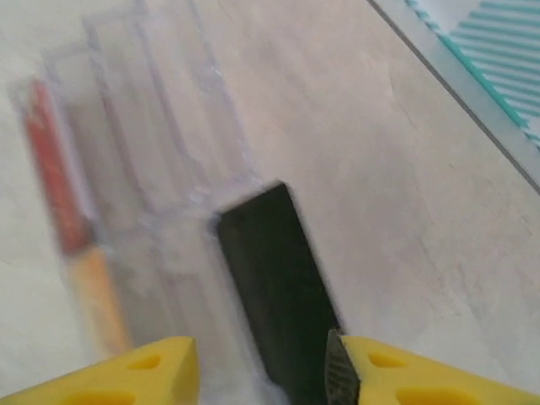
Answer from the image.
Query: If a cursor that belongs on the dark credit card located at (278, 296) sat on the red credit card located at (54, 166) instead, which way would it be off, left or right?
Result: left
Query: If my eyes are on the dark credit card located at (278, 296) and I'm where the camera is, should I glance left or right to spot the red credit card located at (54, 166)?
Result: left
